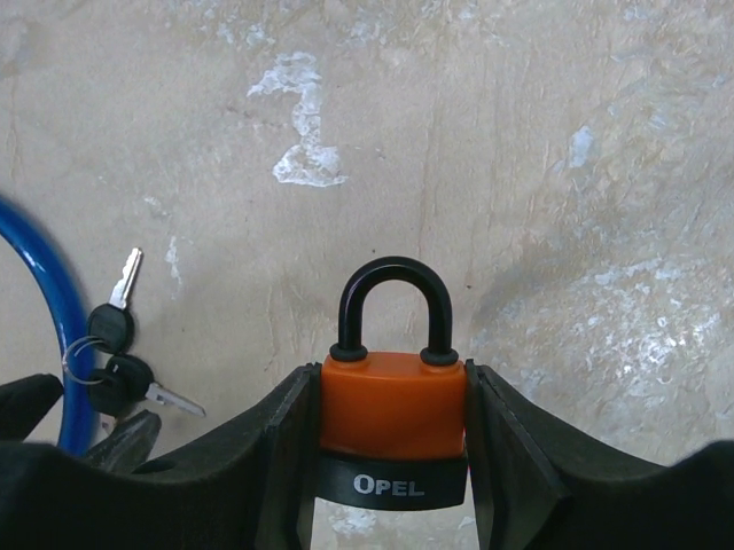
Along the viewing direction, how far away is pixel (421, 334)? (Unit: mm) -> 217mm
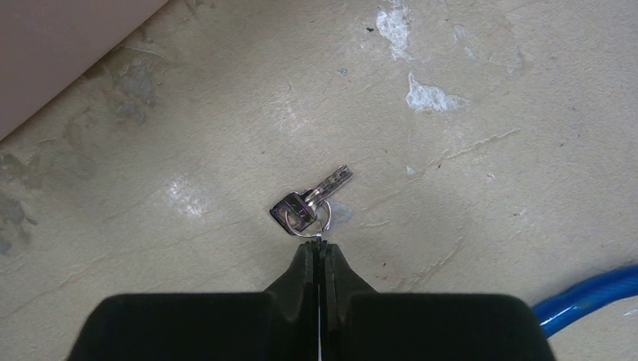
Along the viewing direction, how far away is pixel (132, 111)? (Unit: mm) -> 152mm
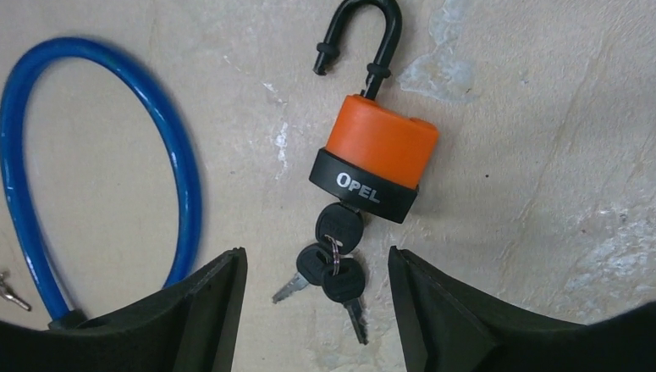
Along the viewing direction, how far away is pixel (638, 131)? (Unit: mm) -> 136mm
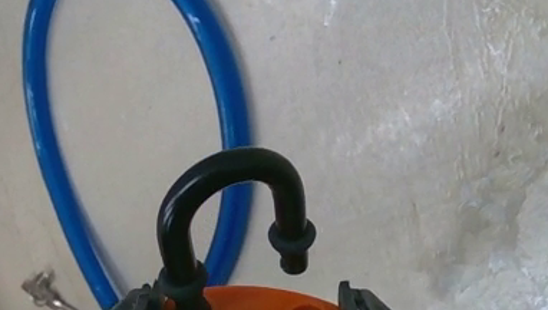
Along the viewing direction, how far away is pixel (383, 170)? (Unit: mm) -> 250mm
